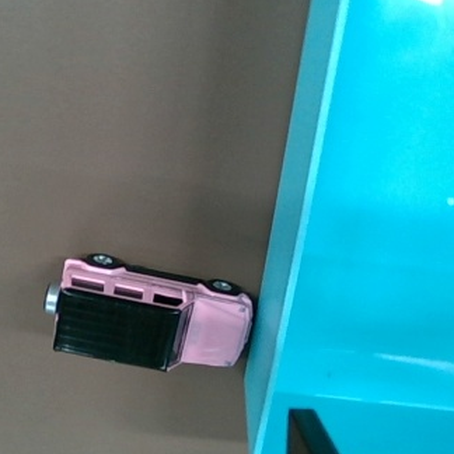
- Determine whether a 300 millimeters forward translation of the gripper moves the fingertips beyond the point level with the pink jeep toy located at (x=147, y=321). Yes or no?
- Yes
- which way from the bin located at (x=446, y=233) are the jaws in the image, right or left?
- Left
- To end up at the pink jeep toy located at (x=147, y=321), should the bin located at (x=446, y=233) be nudged left or right?
- Left
- From what you can see on screen, is the pink jeep toy located at (x=147, y=321) up or down from the bin located at (x=446, y=233)?
- Down
